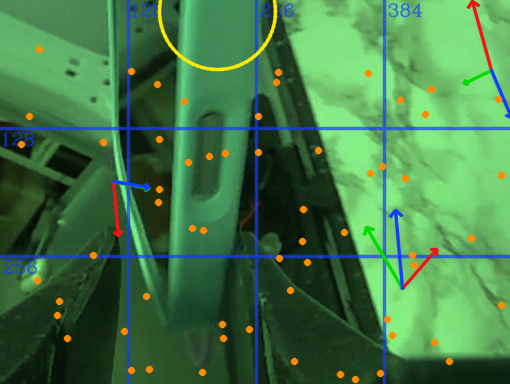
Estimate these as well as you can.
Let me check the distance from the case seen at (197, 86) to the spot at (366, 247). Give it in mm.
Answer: Around 401 mm.
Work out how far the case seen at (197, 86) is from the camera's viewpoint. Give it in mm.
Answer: Around 103 mm.
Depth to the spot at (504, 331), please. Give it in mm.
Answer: Maybe 381 mm.
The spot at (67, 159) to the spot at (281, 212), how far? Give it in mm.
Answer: Straight line: 2418 mm.
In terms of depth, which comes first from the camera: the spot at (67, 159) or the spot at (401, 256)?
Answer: The spot at (401, 256) is in front.
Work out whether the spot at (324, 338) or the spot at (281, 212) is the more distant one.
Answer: The spot at (281, 212) is further away.
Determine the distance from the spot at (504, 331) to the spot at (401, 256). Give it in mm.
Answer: That's roughly 95 mm.
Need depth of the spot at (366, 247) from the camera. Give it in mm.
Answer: I'd say 490 mm.
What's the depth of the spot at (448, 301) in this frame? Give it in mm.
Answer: About 417 mm from the camera.
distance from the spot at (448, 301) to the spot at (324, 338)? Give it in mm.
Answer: Around 351 mm.
